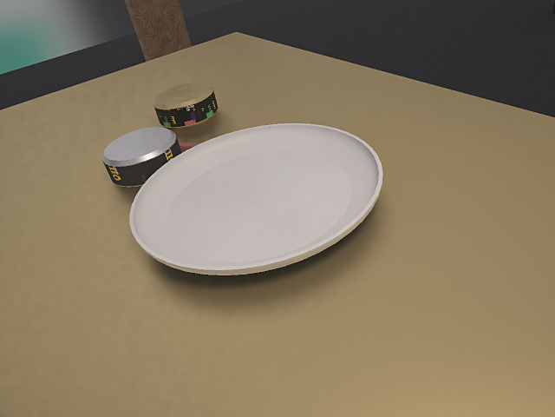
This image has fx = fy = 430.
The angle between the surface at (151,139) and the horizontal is 0 degrees.
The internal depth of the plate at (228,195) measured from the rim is 2 centimetres.
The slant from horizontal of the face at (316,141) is 29 degrees.
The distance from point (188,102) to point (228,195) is 20 centimetres.
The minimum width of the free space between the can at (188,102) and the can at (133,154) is 6 centimetres.
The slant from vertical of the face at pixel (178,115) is 0 degrees.
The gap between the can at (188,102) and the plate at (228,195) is 10 centimetres.
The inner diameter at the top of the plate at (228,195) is 22 centimetres.
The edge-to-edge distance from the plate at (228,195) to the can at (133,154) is 1 centimetre.
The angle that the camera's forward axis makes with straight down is 55 degrees.
